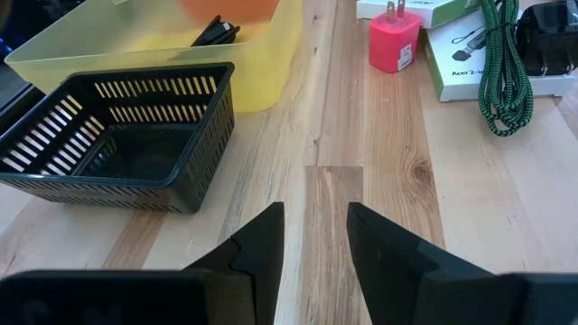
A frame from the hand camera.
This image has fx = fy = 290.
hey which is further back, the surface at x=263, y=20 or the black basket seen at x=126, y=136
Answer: The surface at x=263, y=20.
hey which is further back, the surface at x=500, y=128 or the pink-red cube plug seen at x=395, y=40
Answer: The pink-red cube plug seen at x=395, y=40.
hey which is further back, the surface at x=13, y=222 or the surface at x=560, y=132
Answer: The surface at x=13, y=222.
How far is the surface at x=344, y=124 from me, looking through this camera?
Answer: Approx. 23.0 cm.
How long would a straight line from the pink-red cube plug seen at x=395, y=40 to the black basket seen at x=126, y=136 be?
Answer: Approx. 24.5 cm.
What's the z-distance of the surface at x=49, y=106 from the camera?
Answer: Approx. 22.8 cm.
